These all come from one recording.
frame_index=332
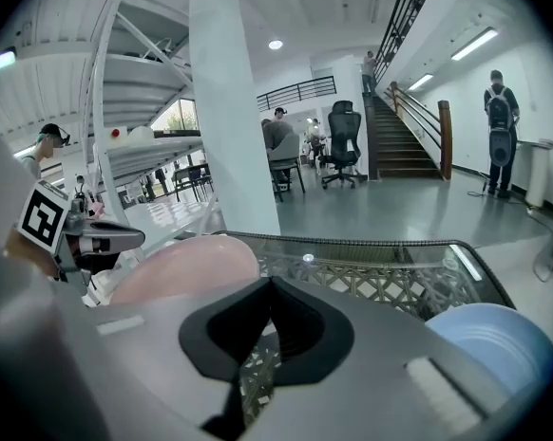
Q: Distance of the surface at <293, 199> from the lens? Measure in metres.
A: 1.81
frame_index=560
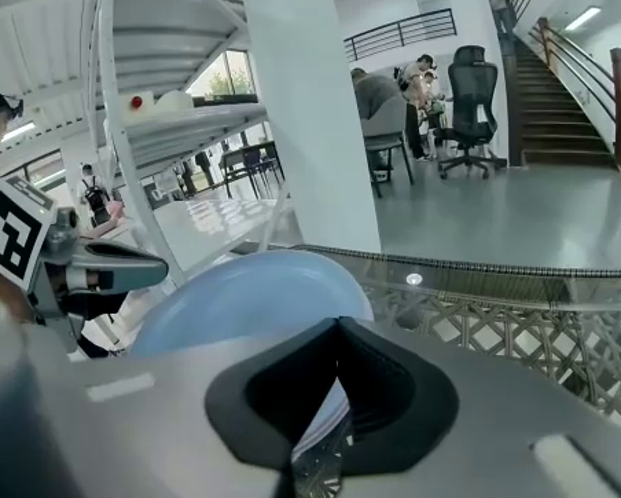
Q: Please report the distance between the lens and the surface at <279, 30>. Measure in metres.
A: 0.42
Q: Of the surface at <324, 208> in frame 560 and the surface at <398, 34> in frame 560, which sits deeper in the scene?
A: surface at <398, 34> in frame 560
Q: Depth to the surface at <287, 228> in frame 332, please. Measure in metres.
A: 1.22
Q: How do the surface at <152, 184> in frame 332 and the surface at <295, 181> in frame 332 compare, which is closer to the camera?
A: surface at <295, 181> in frame 332
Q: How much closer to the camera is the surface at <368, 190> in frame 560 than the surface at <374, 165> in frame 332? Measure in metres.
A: 1.11
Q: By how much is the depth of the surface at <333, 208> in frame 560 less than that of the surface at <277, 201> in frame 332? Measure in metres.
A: 1.15
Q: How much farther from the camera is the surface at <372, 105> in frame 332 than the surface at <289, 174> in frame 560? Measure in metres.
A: 0.82
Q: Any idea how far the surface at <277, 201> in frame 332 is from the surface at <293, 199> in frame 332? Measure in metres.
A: 0.20
